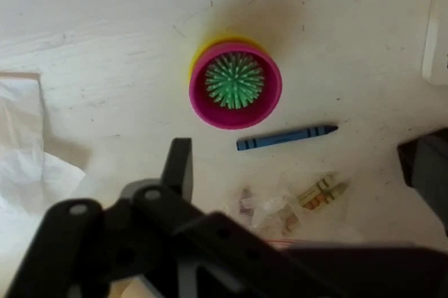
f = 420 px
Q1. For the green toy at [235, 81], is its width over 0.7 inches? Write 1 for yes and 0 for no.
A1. 1

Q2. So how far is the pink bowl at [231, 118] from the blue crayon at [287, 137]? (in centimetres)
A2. It comes to 8.3 centimetres.

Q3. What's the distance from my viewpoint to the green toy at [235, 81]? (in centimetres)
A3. Roughly 26.8 centimetres.

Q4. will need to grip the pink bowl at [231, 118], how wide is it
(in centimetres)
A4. About 5.8 centimetres.

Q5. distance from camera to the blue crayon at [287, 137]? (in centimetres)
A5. Its depth is about 34.3 centimetres.

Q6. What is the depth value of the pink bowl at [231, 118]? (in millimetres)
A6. Maybe 277 millimetres.

